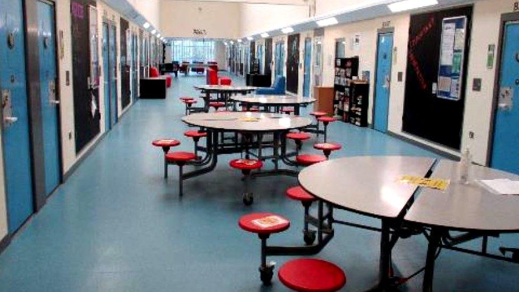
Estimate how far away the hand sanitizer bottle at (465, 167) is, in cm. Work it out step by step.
Endpoints: (465, 147), (464, 183)
Physical size ≈ 22.0 cm
Apparent size = sqrt((465 - 464)^2 + (183 - 147)^2) = 36 px
Focal length ≈ 500 px
Depth = focal length * physical size / apparent size = 500 * 22.0 / 36 = 305.6 cm
